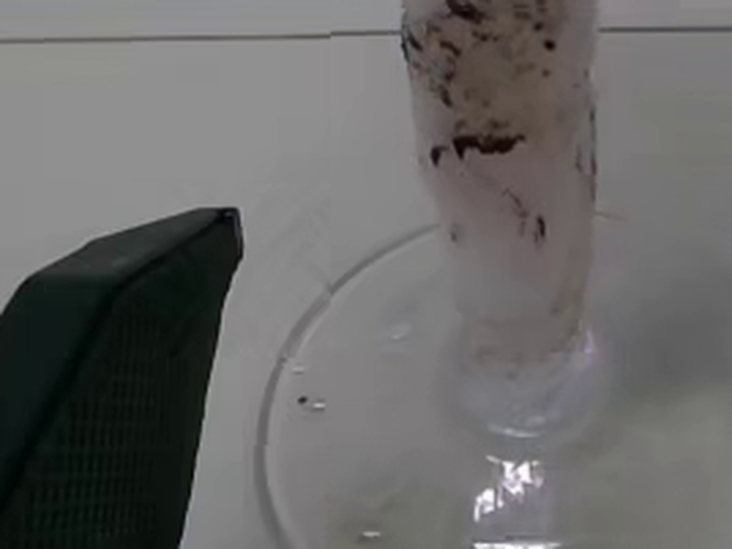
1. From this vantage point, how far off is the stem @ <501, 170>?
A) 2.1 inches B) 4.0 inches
B
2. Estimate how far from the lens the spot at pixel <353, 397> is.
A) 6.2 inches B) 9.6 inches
A
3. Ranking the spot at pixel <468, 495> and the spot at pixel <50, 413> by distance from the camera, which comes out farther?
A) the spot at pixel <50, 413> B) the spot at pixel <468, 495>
B
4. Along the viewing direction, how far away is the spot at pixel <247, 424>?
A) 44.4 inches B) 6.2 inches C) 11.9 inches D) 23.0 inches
B
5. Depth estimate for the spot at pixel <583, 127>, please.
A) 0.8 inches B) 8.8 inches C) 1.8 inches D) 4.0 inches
D
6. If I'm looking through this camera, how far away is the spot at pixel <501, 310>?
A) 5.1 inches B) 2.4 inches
A
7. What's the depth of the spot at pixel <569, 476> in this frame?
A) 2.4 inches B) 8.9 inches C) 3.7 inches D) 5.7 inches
D
